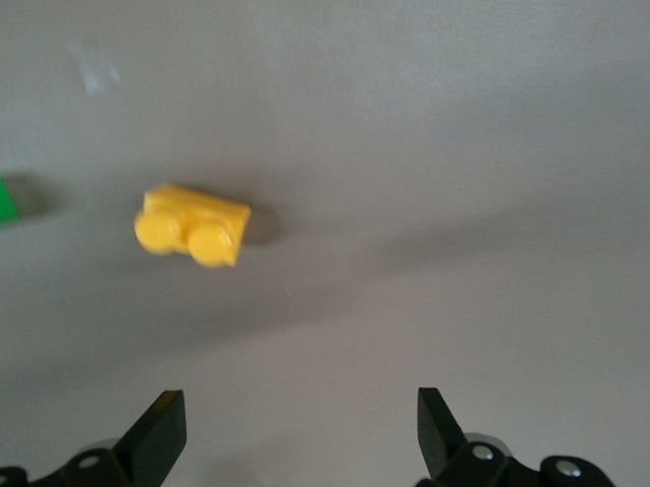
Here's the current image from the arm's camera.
i need the depth for point (593, 331)
Give it in centimetres. No need to be exact. Answer: 35 centimetres
From the camera, how far is point (167, 411), in centimetres? No need to be exact. Answer: 13 centimetres
please estimate depth for point (433, 350)
Give it in centimetres. No need to be exact. Answer: 34 centimetres
How far does the camera sit from point (313, 152), in centimetres? No need to be exact. Answer: 28 centimetres
What's the distance to point (520, 320) from the camera position, in centimetres? No need to be exact. Answer: 34 centimetres
I'd like the distance from the camera to point (360, 353). Give it in centimetres. No need to be exact. Answer: 34 centimetres
distance point (606, 350) and point (313, 152)
Give it in centimetres. No need to be exact. Answer: 32 centimetres
